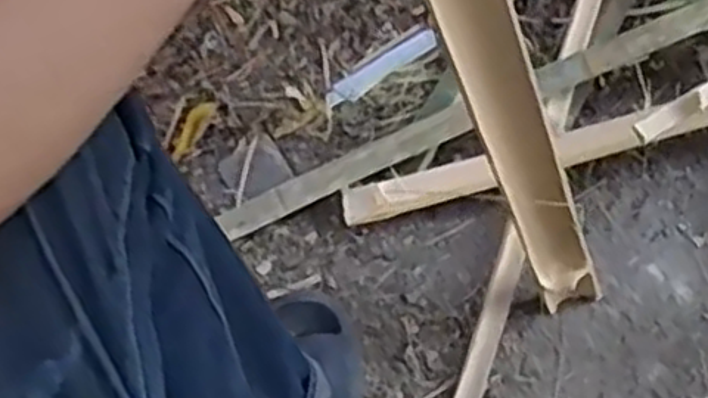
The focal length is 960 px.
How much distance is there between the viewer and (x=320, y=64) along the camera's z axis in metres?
1.067

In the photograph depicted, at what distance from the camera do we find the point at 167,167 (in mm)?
577

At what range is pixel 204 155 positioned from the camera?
1062mm

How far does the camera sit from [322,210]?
0.990 metres

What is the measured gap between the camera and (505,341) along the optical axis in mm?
903

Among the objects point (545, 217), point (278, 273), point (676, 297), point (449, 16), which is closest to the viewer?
point (449, 16)

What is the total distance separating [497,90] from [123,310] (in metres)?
0.306

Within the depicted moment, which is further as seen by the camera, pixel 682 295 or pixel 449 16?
pixel 682 295

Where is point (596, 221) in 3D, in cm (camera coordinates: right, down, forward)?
(24.3, 2.2, 94.4)

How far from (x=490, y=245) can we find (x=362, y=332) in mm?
153

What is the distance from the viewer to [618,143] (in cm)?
90.0

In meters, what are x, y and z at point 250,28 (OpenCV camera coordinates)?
(-0.106, -0.181, 1.084)

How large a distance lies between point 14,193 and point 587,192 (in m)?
0.631

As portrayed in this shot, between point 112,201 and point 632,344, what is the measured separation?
1.759 feet

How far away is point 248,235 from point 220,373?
36.7 centimetres

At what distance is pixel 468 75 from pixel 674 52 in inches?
16.92

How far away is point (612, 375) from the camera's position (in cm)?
86.8

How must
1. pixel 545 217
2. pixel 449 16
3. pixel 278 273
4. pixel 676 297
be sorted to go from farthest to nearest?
pixel 278 273 > pixel 676 297 > pixel 545 217 > pixel 449 16

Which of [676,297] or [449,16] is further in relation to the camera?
[676,297]

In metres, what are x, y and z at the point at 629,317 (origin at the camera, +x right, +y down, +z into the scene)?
(0.262, 0.113, 0.890)

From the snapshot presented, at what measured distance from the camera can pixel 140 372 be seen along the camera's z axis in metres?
0.525

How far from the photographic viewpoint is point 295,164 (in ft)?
3.430
